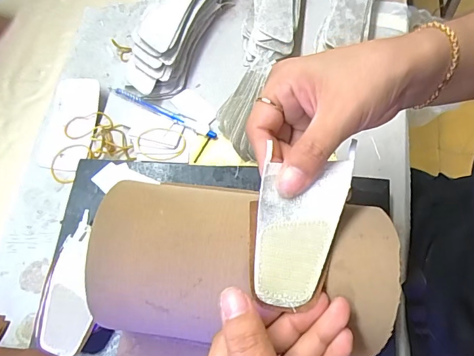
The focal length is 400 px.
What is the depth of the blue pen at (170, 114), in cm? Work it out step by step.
Edges: (112, 89), (216, 136)
Real size across the line of sight ≈ 12.5 cm
Size in pixels = √((216 - 112)² + (136 - 89)²) = 114 px
Depth = focal length · real size / size in pixels = 400 · 12.5 / 114 = 43.9 cm
